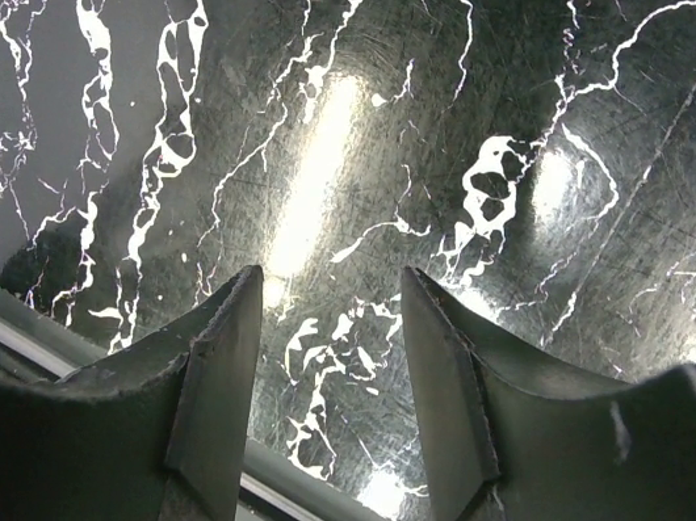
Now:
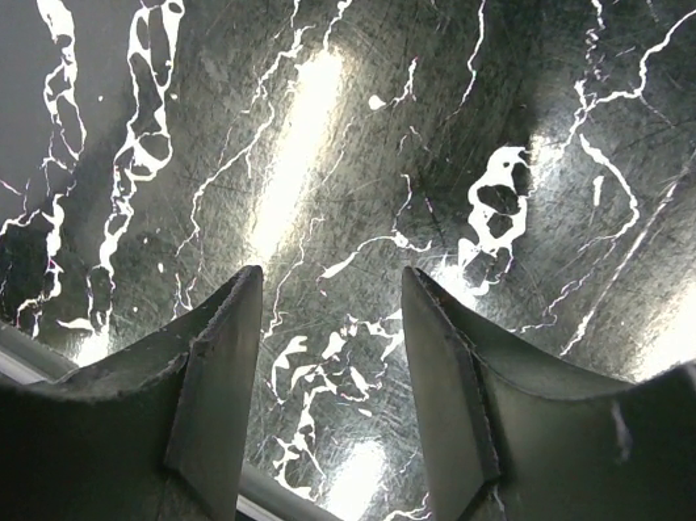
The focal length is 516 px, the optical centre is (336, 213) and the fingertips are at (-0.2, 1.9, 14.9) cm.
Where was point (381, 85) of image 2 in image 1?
[382, 85]
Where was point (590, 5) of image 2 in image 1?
[565, 8]
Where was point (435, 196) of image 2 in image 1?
[432, 183]
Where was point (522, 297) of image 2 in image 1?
[514, 276]
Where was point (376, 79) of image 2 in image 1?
[377, 79]
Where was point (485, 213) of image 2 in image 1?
[478, 198]
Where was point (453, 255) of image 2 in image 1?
[450, 238]
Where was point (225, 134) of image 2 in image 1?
[243, 133]
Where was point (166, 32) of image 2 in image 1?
[191, 43]
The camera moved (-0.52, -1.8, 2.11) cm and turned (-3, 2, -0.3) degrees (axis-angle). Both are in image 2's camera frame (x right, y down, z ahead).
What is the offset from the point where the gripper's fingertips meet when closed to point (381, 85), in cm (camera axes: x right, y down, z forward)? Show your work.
Same point in image 1: (382, 85)
Lens distortion: small
With the camera's turn undone = (382, 85) rotated by (3, -2, 0.3) degrees = (365, 56)
Disparity in y = 56 − 85 = -29 px
Pixels from centre = 56 − 213 = -157 px
Depth = (focal length × move down − pixels from centre × move ahead) ÷ disparity = (516 × (-1.8) − (-157) × 2.11) ÷ (-29) = (-928.8 − (-331.27)) ÷ (-29) = -597.53 ÷ (-29) = 20.6 cm
Right of the camera = (x − centre x) × depth ÷ focal length = (381 − 336) × 20.6 ÷ 516 = 1.8 cm
Down from the camera = (y − centre y) × depth ÷ focal length = (85 − 213) × 20.6 ÷ 516 = -5.1 cm
From the fingertips = (right, down, depth) − fingertips = (1.8, -5.1, 20.6) − (-0.2, 1.9, 14.9) = (2.0, -7.0, 5.7) cm
If I closed now, would that point be between the fingertips? no
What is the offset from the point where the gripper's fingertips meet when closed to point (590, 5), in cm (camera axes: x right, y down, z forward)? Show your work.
Same point in image 1: (565, 8)
Lens distortion: small
With the camera's turn undone = (565, 8) rotated by (3, -2, 0.3) degrees = (550, -19)
Disparity in x = 550 − 590 = -40 px
Pixels from centre = 550 − 336 = 214 px
Depth = (focal length × move right − pixels from centre × move ahead) ÷ disparity = (516 × (-0.52) − 214 × 2.11) ÷ (-40) = (-268.32 − 451.54) ÷ (-40) = -719.86 ÷ (-40) = 18.0 cm
Right of the camera = (x − centre x) × depth ÷ focal length = (590 − 336) × 18.0 ÷ 516 = 8.9 cm
Down from the camera = (y − centre y) × depth ÷ focal length = (5 − 213) × 18.0 ÷ 516 = -7.3 cm
From the fingertips = (right, down, depth) − fingertips = (8.9, -7.3, 18.0) − (-0.2, 1.9, 14.9) = (9.1, -9.2, 3.1) cm
If I closed now, would that point be between the fingertips? no
